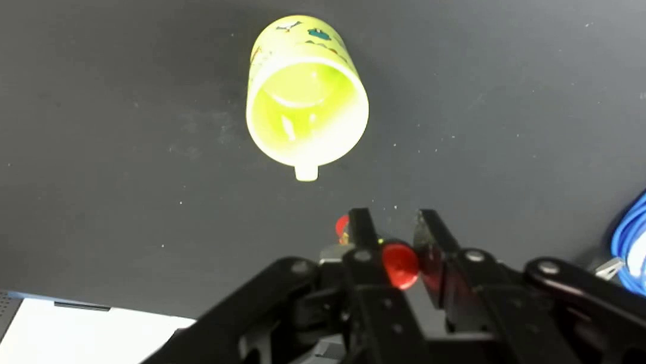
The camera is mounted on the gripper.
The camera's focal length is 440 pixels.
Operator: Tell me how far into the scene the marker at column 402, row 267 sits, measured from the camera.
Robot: 0.16 metres, roughly.
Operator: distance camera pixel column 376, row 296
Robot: The depth is 0.10 metres.
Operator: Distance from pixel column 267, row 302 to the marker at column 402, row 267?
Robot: That's roughly 0.07 metres.
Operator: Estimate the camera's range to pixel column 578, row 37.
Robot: 0.40 metres, roughly.
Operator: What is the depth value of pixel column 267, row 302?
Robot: Looks like 0.10 metres.
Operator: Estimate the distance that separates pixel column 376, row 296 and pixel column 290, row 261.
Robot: Best guess: 0.03 metres.
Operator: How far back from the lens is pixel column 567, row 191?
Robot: About 0.52 metres from the camera.
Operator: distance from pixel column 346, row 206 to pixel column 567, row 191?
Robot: Looks like 0.26 metres.
